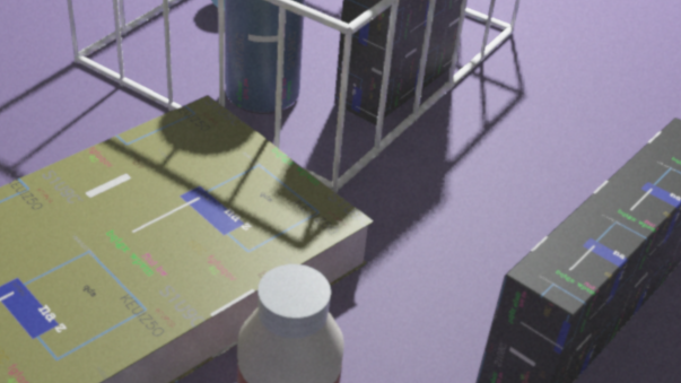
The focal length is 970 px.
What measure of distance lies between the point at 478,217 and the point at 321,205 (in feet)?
0.363

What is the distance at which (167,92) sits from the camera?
0.661 meters

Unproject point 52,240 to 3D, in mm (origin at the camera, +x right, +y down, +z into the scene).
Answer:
(-156, 26, 519)

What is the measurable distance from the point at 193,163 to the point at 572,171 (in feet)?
0.827

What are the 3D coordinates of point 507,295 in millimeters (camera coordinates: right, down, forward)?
(78, 49, 461)

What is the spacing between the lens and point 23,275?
0.499 metres

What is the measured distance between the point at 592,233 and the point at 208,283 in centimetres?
19.5

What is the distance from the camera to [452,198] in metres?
0.622

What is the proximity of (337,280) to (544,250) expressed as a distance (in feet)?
0.444

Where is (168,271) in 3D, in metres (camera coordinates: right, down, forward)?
(-0.090, 0.042, 0.508)

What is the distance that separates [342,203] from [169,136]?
0.119m

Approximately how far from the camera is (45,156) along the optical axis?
0.624m

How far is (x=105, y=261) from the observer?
51.0 centimetres

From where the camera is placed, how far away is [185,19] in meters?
0.760

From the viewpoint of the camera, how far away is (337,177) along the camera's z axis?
1.997ft

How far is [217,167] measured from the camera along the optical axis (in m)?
0.575

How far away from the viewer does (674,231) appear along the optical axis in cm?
52.6
